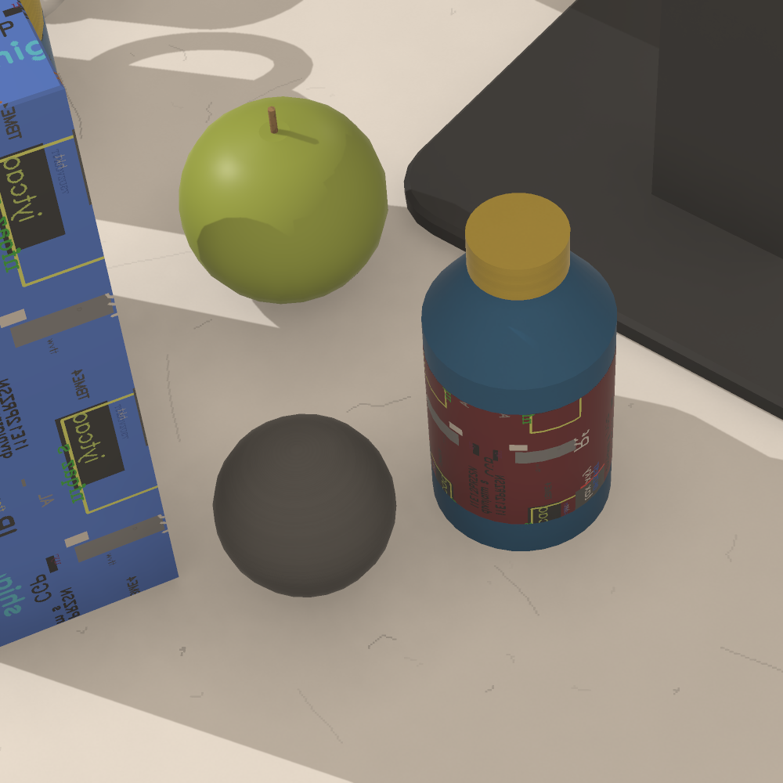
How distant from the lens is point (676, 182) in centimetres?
76.8

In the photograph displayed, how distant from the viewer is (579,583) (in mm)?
691

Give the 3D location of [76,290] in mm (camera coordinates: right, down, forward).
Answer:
(-84, -27, 587)

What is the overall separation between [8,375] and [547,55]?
1.008 feet

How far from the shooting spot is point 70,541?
0.663 m

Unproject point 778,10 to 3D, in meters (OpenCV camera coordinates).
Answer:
(0.120, -0.118, 0.680)

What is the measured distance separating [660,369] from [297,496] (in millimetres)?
154

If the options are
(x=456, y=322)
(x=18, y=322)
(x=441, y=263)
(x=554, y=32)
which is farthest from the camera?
(x=554, y=32)

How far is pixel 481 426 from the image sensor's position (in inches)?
25.73

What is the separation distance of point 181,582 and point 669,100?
23.0 centimetres

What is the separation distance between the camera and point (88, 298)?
59.1 cm

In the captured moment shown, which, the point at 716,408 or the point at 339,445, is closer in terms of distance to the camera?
the point at 339,445

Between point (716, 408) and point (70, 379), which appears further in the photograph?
point (716, 408)

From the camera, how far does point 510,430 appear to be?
651mm

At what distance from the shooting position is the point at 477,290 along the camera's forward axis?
633 millimetres

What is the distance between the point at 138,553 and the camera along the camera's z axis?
26.85 inches

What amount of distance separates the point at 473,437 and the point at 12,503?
13.8cm

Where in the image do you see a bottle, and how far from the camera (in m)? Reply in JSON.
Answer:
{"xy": [520, 380], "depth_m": 0.635}
